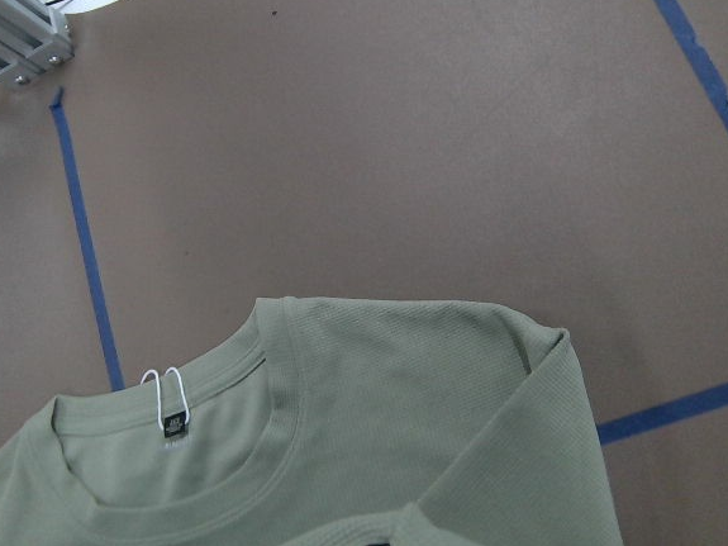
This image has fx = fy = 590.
Does the gap between the lens and the spot at pixel (669, 253) exceed 50 cm?
Answer: no
Is the spot at pixel (289, 489) less than 20 cm from the camera?
Answer: no
Is the separation between the spot at pixel (320, 267) and the camera under 23 cm?
Answer: no
What's the range from the camera to the spot at pixel (466, 274)? [cm] Tell me briefly.
Answer: About 33.4 cm from the camera.
What depth does the camera see the spot at pixel (182, 77) at? [cm] Answer in a sentence.
Answer: I'd say 41.4 cm.
